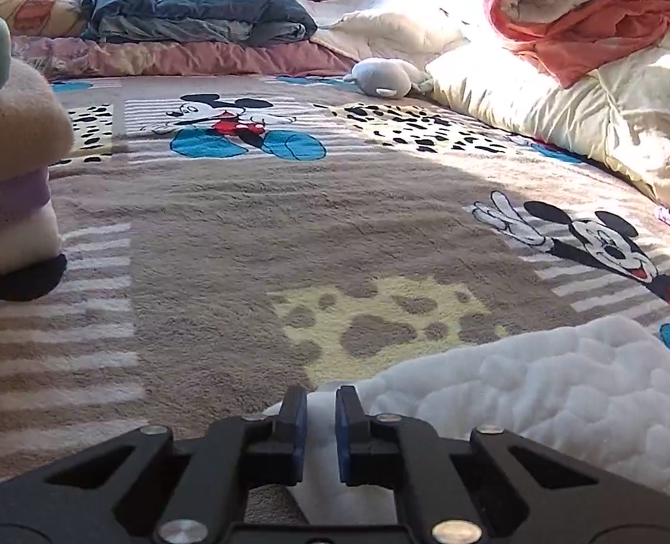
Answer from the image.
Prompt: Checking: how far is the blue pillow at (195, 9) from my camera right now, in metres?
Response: approximately 0.92 metres

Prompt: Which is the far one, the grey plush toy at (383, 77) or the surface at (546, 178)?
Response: the grey plush toy at (383, 77)

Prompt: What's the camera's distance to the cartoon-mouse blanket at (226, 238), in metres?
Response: approximately 0.32 metres

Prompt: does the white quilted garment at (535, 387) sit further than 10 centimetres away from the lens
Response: yes

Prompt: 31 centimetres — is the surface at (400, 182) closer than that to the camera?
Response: no

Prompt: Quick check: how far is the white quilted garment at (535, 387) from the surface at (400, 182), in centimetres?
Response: approximately 33 centimetres

